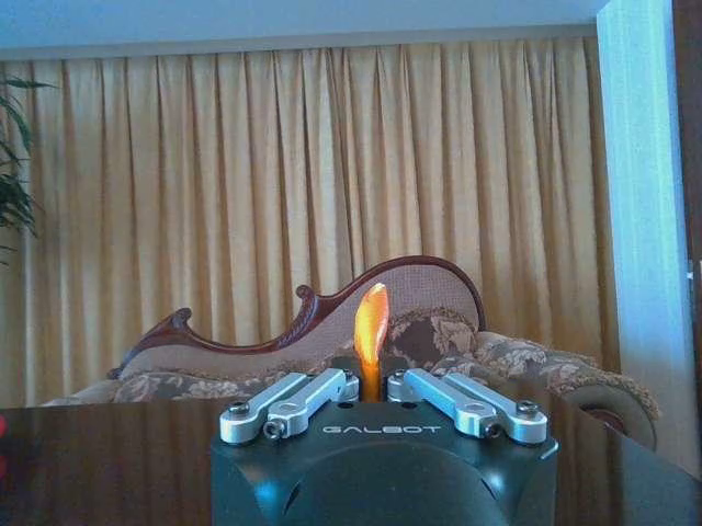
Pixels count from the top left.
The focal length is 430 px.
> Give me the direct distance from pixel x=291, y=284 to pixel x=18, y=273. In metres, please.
1.54
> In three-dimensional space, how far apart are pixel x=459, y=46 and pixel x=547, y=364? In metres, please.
2.02
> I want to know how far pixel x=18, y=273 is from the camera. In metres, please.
2.39
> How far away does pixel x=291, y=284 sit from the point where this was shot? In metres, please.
2.41
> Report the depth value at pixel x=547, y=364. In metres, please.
1.21
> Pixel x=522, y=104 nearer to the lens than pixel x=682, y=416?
no
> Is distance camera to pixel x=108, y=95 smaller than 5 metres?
yes
